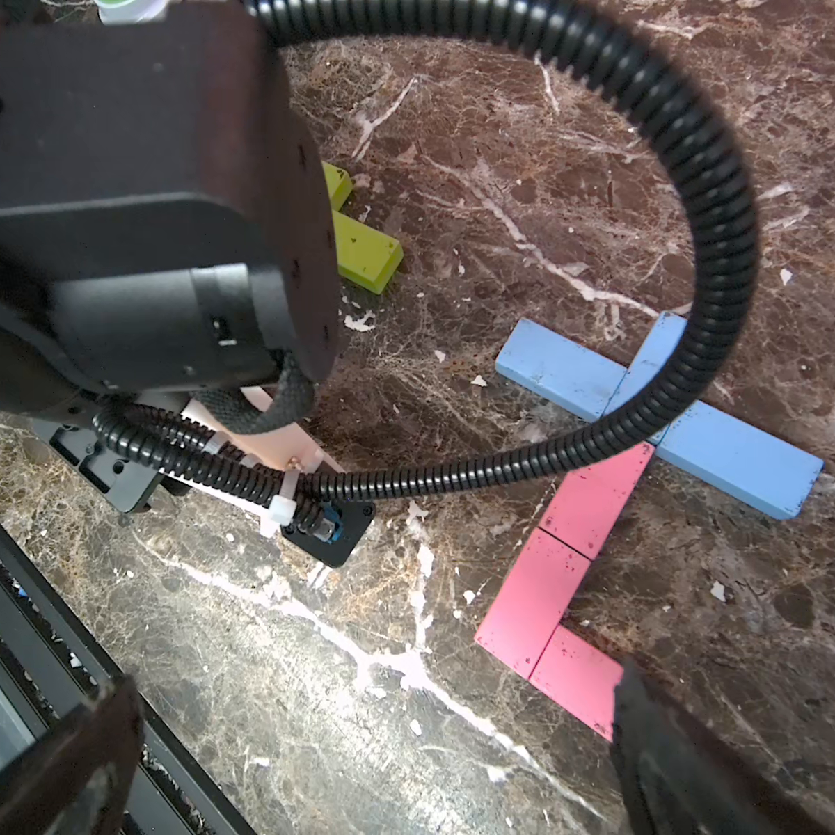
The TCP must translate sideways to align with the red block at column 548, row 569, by 8 centimeters right.
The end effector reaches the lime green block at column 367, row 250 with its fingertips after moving 1 centimeter left, 5 centimeters up and 25 centimeters forward.
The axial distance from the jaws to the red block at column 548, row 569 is 11 centimeters.
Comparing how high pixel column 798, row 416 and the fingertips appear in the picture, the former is higher.
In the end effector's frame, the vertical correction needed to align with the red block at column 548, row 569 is 7 centimeters down.
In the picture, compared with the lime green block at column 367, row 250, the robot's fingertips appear lower.
